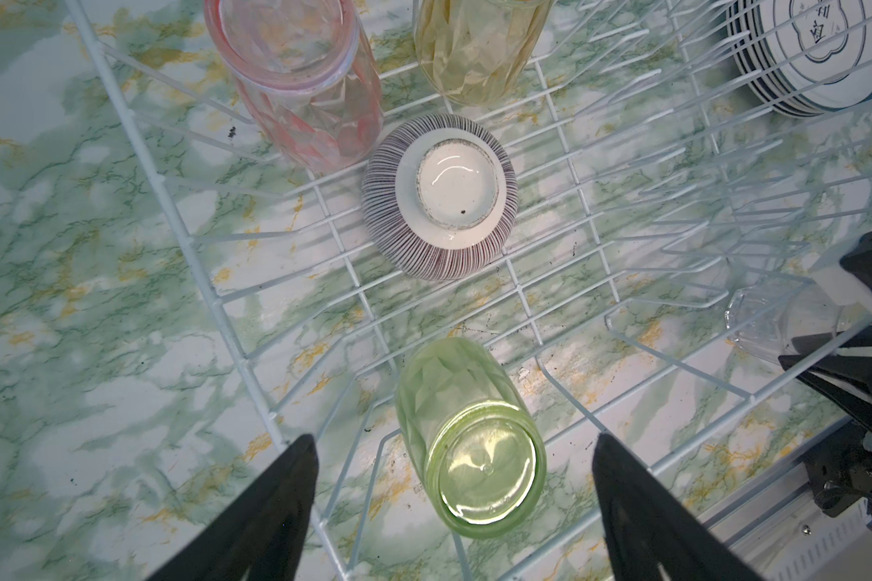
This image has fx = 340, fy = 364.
Prompt: If the green tumbler @ (470, 433) is towed to the left on screen, is it being pulled toward the pink tumbler @ (287, 33)?
a) yes
b) no
Response: a)

Prompt: Between the pink tumbler @ (287, 33) and the green tumbler @ (470, 433), which has the larger pixel column number, counting from the image's left edge: the pink tumbler @ (287, 33) or the green tumbler @ (470, 433)?
a) the pink tumbler
b) the green tumbler
Response: b)

Prompt: Should a planner that only sees the right half of the picture be able to grasp the dish rack @ (688, 194)?
a) no
b) yes
Response: b)

Prompt: After rotating the image 180 degrees, would the pink tumbler @ (287, 33) be shown higher than the green tumbler @ (470, 433)?
a) no
b) yes
Response: a)

Prompt: To crop the pink tumbler @ (287, 33) out of the photo while keeping the green tumbler @ (470, 433), which edge should you trim from: top or bottom?
a) bottom
b) top
Response: b)

